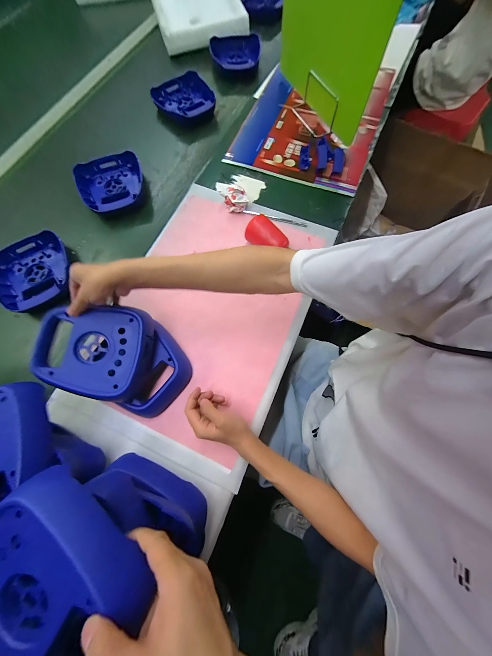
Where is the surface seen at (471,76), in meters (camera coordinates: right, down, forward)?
(0.993, -1.108, 1.013)

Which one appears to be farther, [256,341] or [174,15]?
[174,15]

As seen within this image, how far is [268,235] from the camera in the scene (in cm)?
50.5

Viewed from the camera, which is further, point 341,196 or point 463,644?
point 341,196

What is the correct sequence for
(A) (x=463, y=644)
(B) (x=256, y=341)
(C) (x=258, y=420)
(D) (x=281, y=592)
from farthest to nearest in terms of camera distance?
(D) (x=281, y=592) → (B) (x=256, y=341) → (C) (x=258, y=420) → (A) (x=463, y=644)

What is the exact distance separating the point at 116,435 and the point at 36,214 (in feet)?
2.990

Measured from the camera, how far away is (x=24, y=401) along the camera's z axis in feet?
1.105

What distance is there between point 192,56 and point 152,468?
120.8cm

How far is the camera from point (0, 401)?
1.072 feet

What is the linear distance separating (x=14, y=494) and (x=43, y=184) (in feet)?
3.439

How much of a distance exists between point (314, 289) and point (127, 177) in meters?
0.644

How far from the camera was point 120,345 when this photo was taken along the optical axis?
39.3 cm

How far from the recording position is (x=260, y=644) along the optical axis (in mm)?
888

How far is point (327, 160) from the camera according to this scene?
2.108 ft

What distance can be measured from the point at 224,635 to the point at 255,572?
3.995 feet

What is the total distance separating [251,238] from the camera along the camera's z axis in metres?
0.530

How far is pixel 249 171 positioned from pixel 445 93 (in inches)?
46.43

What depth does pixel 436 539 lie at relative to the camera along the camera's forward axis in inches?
8.21

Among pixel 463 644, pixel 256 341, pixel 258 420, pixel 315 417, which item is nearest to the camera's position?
pixel 463 644

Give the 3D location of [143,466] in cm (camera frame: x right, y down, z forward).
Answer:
(-16.1, 21.8, 36.2)

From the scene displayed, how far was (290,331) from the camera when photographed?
0.478m

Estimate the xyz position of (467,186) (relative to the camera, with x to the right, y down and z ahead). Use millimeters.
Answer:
(933, -594, 966)

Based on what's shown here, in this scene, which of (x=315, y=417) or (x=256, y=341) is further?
(x=315, y=417)
